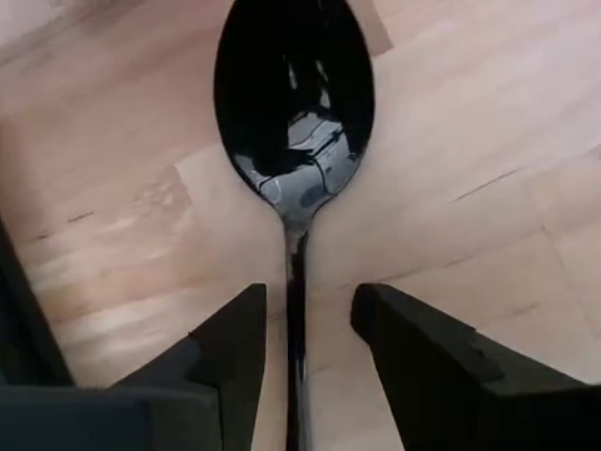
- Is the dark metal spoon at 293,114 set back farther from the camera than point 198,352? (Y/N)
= Y
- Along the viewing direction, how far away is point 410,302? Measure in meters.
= 0.089
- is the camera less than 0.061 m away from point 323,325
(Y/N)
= N
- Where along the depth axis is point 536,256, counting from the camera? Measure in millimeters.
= 107
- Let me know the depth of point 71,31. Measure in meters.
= 0.115
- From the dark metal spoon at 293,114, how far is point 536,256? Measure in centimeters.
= 7.3
